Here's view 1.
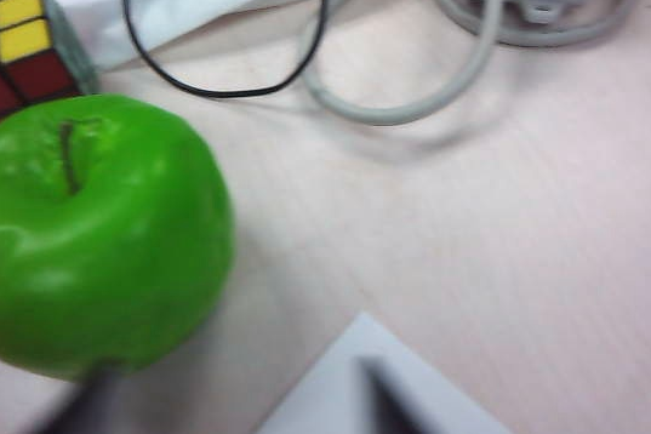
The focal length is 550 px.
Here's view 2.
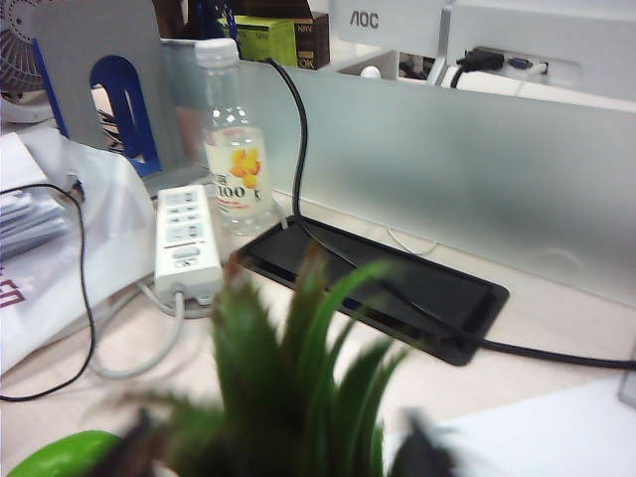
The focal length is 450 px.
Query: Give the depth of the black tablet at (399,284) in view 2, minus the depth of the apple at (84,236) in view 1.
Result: 30.1 cm
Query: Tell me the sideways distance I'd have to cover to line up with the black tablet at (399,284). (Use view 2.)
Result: right 7.6 cm
